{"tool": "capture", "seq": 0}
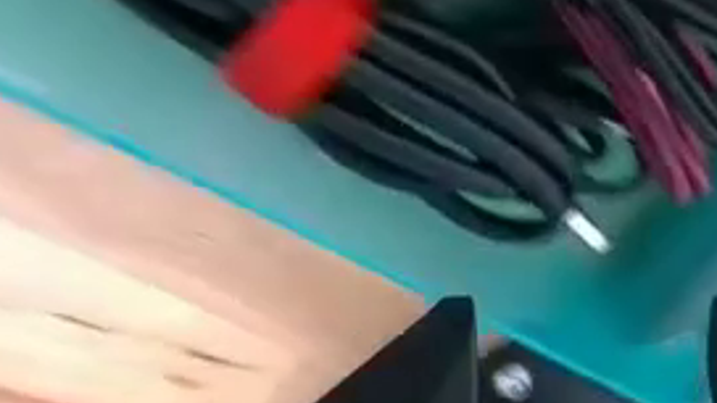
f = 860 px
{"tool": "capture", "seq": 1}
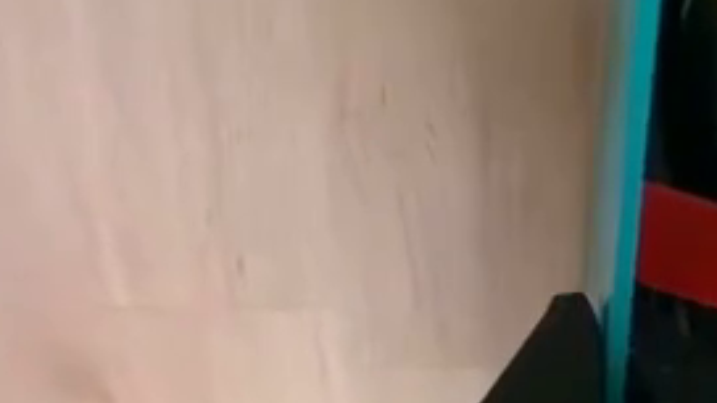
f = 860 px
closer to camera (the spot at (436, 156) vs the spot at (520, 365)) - the spot at (520, 365)
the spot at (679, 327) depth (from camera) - 9.7 centimetres
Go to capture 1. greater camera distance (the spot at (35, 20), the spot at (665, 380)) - the spot at (35, 20)
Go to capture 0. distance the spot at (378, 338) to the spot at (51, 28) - 10.8 centimetres
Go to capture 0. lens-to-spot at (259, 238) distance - 21.2 centimetres
